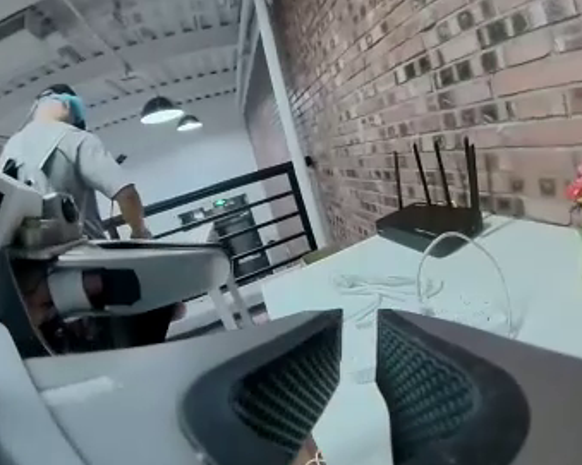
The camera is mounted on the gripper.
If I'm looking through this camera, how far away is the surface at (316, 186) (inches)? It's 79.2 in away.
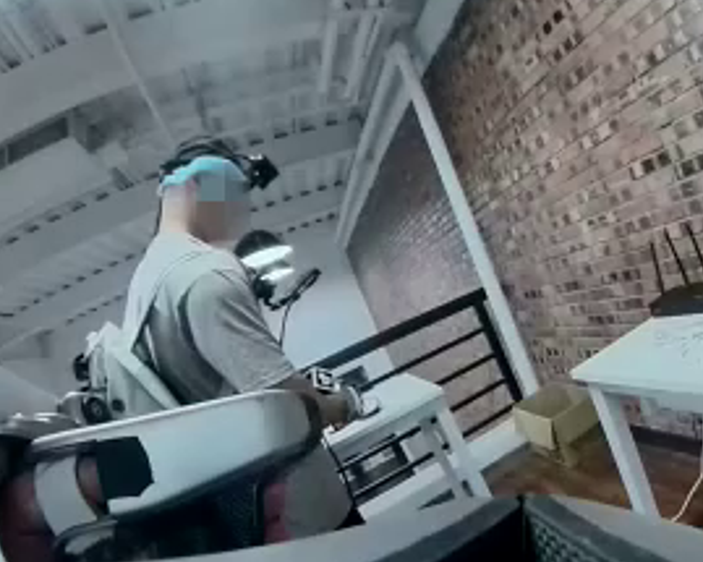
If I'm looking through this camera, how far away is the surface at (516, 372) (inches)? It's 84.2 in away.
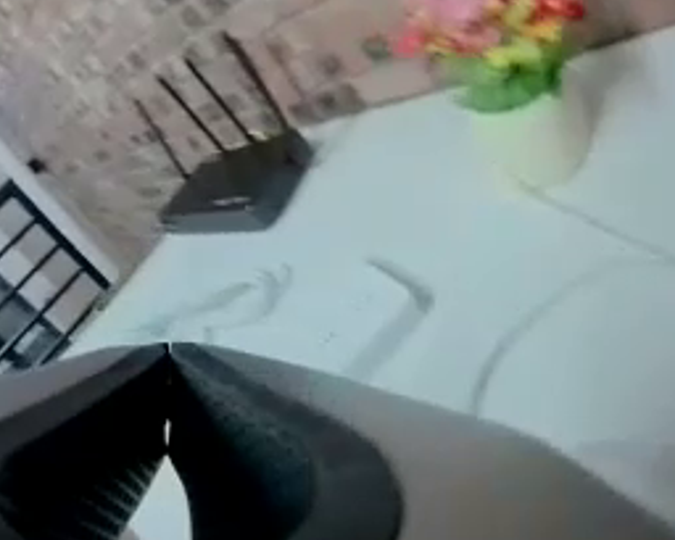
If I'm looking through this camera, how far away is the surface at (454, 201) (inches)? It's 15.8 in away.
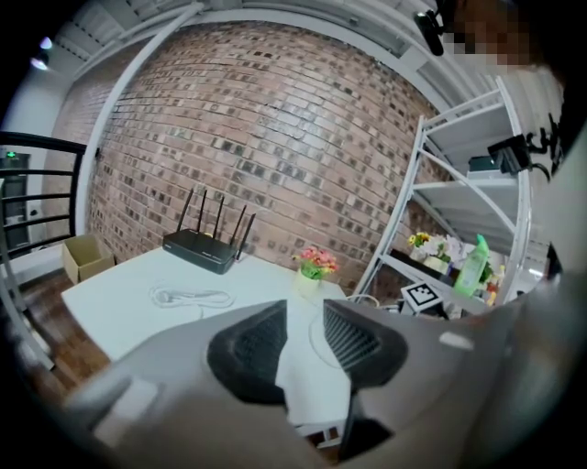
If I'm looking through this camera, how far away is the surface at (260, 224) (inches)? It's 24.7 in away.
